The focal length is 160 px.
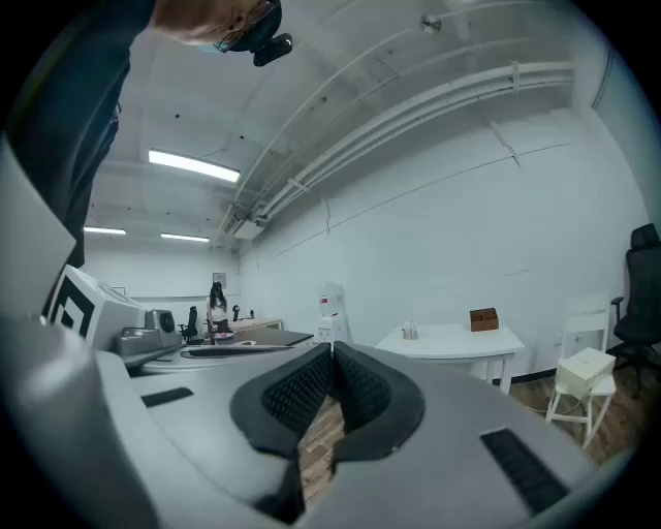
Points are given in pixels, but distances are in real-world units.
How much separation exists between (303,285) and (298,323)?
738 millimetres

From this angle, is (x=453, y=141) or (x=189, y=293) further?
(x=189, y=293)

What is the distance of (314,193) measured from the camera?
103.84 inches

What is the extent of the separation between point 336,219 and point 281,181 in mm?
1580

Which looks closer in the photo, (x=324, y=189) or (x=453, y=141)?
(x=453, y=141)

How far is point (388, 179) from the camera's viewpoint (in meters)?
1.734

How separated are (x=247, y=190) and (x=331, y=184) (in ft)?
5.801

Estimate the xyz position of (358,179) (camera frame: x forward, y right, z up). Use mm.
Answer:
(2033, 370, 1214)

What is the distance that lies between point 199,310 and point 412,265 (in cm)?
565.7

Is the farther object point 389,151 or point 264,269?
point 264,269

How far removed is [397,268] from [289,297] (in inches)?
83.50

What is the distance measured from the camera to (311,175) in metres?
2.008

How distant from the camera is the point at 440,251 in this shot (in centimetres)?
135.9

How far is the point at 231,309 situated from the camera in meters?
4.689

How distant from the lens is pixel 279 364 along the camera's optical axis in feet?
0.245

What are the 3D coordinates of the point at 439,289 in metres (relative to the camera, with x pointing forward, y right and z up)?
(1.351, 1.046, -0.243)

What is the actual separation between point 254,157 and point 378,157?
2068 millimetres

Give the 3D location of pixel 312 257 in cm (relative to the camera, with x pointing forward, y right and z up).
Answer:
(257.1, -33.7, 12.1)

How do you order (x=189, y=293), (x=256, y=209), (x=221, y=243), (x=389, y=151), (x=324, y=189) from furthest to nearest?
(x=221, y=243) > (x=189, y=293) > (x=256, y=209) > (x=324, y=189) > (x=389, y=151)

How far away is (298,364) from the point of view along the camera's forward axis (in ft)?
0.257

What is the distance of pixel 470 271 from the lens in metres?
1.166

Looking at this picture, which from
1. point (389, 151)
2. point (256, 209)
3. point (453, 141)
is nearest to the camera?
point (453, 141)

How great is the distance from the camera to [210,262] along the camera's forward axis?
4462 mm
